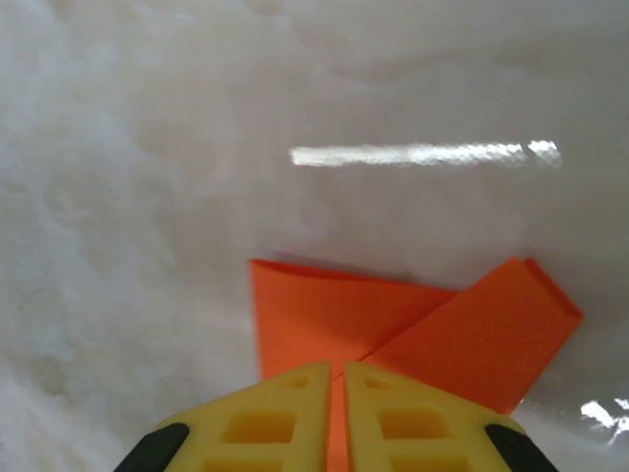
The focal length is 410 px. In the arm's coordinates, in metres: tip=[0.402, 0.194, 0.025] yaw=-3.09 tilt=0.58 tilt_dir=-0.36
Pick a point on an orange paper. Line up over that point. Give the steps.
Orange paper: pixel (336, 308)
Where the gripper would land: (359, 360)
Gap right in the image ≈ -0.007 m
Gap up in the image ≈ 0.012 m
Image right, in the arm's axes = (cos(yaw), sin(yaw)) = (cos(-3.09), sin(-3.09)) = (-0.999, -0.052)
Image up, in the arm's axes = (-sin(yaw), cos(yaw)) = (0.052, -0.999)
Move = gap right × image right + gap up × image up = -0.007 × (-0.999, -0.052) + 0.012 × (0.052, -0.999) = (0.008, -0.012) m
New position = tip + move = (0.402, 0.194) + (0.008, -0.012) = (0.410, 0.182) m
Distance to move = √(0.008² + (-0.012)²) = 0.014 m
Lined up already (within 0.02 m)? 0.014 < 0.02, so yes
